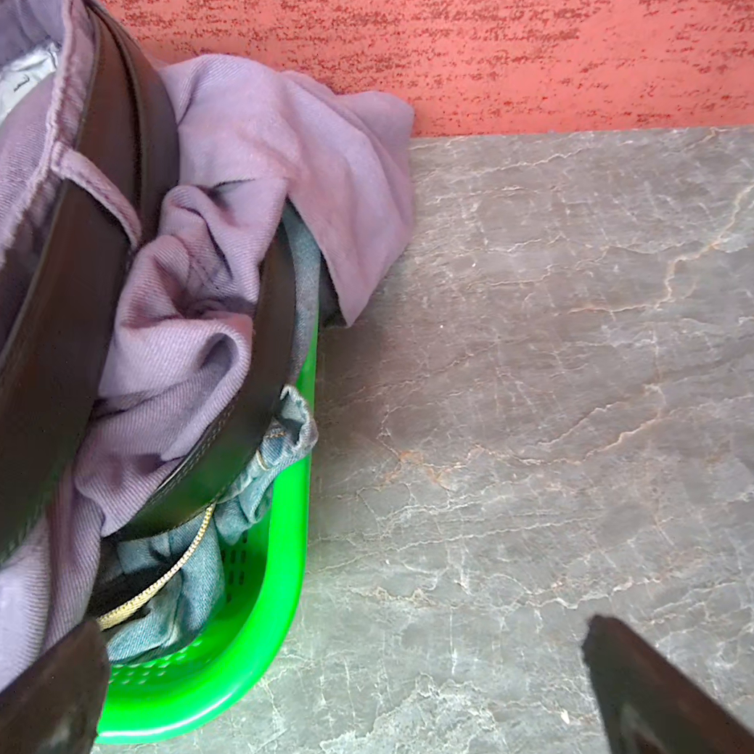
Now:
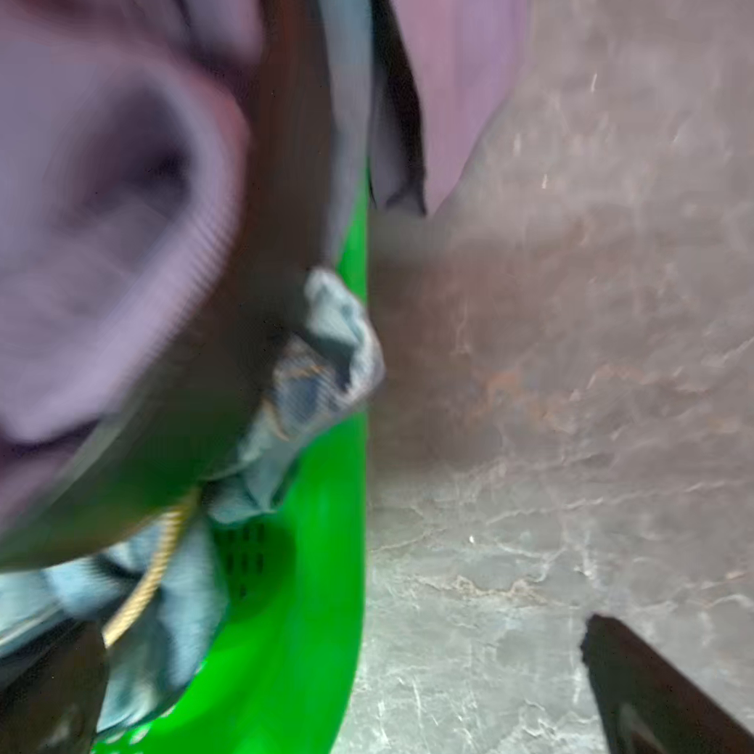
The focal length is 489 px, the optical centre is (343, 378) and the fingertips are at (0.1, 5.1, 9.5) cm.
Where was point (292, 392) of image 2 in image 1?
[269, 445]
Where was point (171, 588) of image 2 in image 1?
[191, 571]
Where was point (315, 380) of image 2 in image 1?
[281, 439]
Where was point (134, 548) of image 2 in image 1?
[171, 542]
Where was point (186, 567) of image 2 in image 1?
[201, 557]
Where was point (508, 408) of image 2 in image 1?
[414, 473]
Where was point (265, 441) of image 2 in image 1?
[255, 472]
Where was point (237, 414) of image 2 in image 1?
[247, 453]
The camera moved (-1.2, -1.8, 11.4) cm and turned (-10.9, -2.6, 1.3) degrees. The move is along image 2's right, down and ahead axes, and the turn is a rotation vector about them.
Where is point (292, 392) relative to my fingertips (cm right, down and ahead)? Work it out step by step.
In image 1: (269, 445)
Lens distortion: small, but non-square pixels can throw off triangulation
Depth ≈ 12.1 cm
Right of the camera = (x - centre x) × depth / focal length = (292 - 343) × 12.1 / 489 = -1.3 cm
Down from the camera = (y - centre y) × depth / focal length = (392 - 378) × 12.1 / 489 = 0.3 cm
Offset = (right, down, depth) - fingertips = (-1.3, 0.3, 12.1) - (0.1, 5.1, 9.5) = (-1.4, -4.8, 2.6) cm
Between the fingers? no
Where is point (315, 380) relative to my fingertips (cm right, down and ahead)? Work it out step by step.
In image 1: (281, 439)
Lens distortion: small, but non-square pixels can throw off triangulation
Depth ≈ 11.9 cm
Right of the camera = (x - centre x) × depth / focal length = (315 - 343) × 11.9 / 489 = -0.7 cm
Down from the camera = (y - centre y) × depth / focal length = (380 - 378) × 11.9 / 489 = 0.0 cm
Offset = (right, down, depth) - fingertips = (-0.7, 0.0, 11.9) - (0.1, 5.1, 9.5) = (-0.8, -5.1, 2.4) cm
Between the fingers? no
